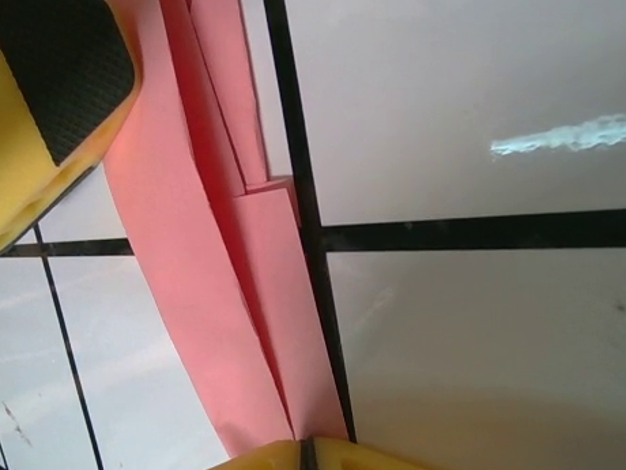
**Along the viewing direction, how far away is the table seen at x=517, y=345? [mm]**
Approx. 65mm

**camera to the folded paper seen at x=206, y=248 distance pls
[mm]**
Approx. 97mm

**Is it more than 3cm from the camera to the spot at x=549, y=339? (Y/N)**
Y

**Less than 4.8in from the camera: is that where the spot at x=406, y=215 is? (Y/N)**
Y

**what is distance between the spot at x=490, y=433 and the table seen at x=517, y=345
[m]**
Approx. 0.014m

